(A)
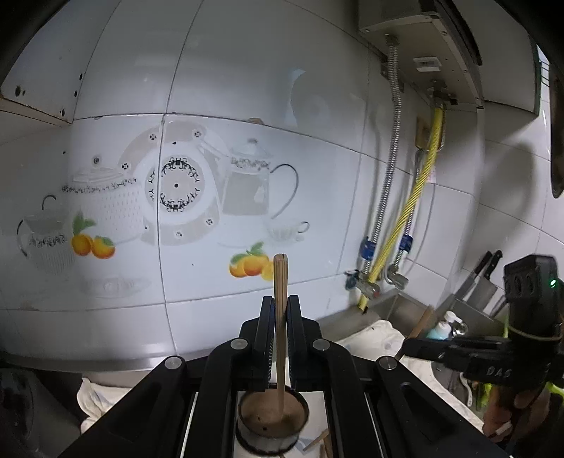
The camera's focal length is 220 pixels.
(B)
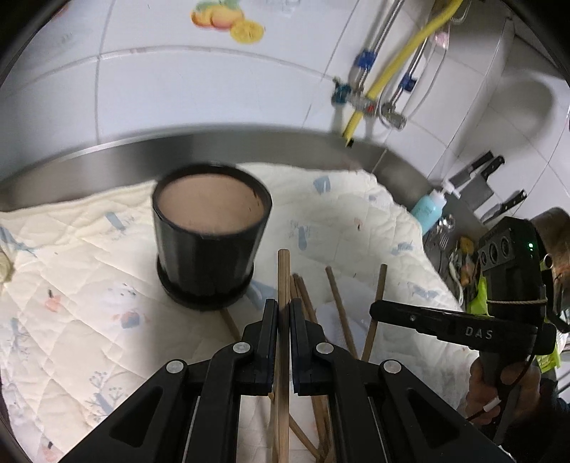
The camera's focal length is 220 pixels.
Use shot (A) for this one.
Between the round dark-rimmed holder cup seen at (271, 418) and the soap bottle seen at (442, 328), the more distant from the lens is the soap bottle.
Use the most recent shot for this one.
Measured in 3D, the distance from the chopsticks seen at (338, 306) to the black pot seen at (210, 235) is 19.3 cm.
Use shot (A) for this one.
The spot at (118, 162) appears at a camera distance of 18.0 cm.
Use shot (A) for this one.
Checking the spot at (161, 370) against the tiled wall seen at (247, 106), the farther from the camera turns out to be the tiled wall seen at (247, 106).
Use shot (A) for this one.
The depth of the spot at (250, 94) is 22.9 cm.
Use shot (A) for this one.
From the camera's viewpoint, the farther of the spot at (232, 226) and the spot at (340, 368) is the spot at (232, 226).
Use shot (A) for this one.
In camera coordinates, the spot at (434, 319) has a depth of 50.0 cm.
